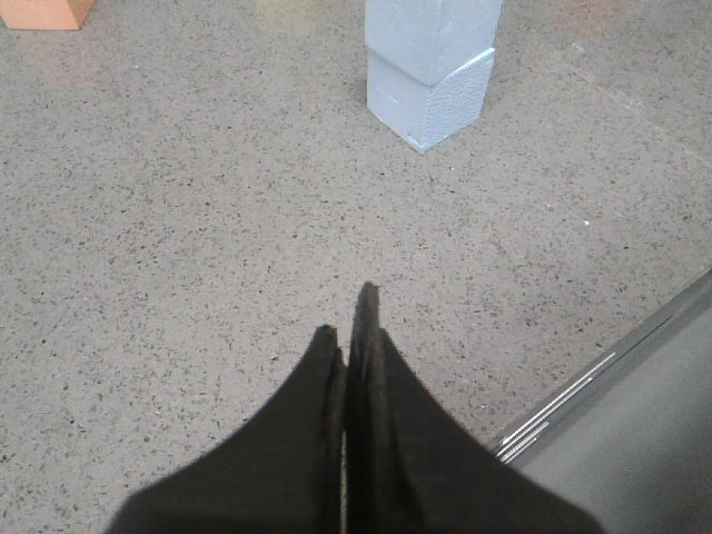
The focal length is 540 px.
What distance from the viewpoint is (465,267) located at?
331 millimetres

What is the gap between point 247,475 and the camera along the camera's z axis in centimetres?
6.1

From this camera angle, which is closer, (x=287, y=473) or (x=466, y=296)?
(x=287, y=473)

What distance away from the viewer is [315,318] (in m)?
0.31

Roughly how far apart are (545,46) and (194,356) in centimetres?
36.8

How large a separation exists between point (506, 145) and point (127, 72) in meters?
0.30

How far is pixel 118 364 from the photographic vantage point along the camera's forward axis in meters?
0.30

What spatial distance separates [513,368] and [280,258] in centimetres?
14.9

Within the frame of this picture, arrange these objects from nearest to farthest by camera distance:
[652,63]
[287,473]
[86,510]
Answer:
[287,473]
[86,510]
[652,63]

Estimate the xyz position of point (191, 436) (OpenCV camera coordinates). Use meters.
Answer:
(-0.083, 0.097, 0.274)

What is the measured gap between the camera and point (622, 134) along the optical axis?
0.40 metres

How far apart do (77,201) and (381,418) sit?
342 mm

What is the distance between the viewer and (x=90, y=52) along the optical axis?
45.1 centimetres

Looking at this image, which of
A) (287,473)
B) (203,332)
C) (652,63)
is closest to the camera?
(287,473)

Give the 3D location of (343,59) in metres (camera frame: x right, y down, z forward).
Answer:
(-0.011, -0.149, 0.445)

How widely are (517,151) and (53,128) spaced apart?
0.34m

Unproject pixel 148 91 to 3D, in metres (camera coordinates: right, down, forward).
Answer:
(-0.161, -0.116, 0.424)

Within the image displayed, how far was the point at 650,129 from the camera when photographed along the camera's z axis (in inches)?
15.67

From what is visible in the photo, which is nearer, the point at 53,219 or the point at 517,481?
the point at 517,481

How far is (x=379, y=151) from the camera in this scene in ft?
1.26

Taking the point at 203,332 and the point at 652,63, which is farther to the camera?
the point at 652,63

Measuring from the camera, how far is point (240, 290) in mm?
322

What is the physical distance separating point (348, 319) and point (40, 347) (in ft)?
0.56
